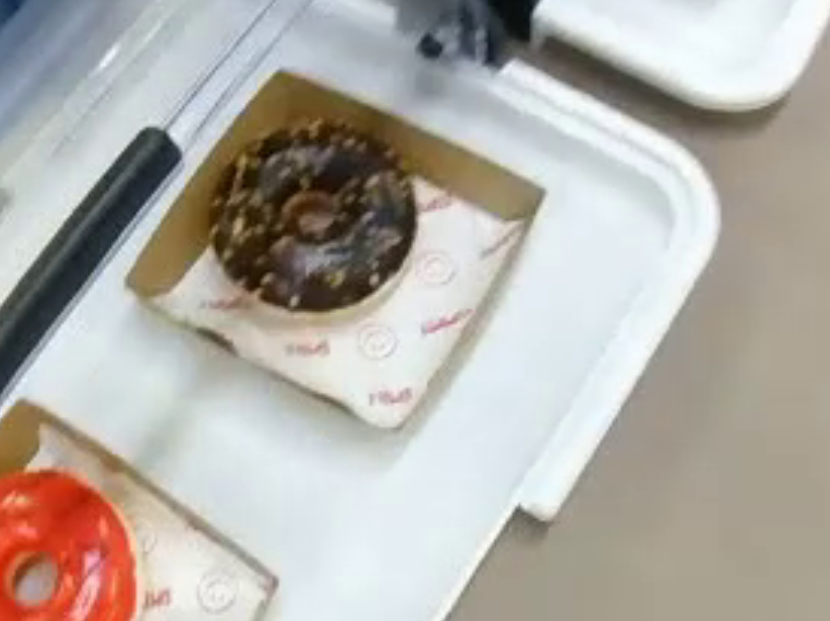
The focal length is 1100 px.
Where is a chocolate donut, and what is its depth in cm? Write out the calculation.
Pixel: (313, 213)
Endpoints: (224, 172), (403, 262)
Apparent size = √((403 − 224)² + (262 − 172)²) = 200 px
Physical size ≈ 9.0 cm
Depth = focal length × physical size ÷ apparent size = 1100 × 9.0 ÷ 200 = 49.5 cm
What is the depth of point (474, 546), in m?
0.448
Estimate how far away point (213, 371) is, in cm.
48.6
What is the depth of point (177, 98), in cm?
31.1
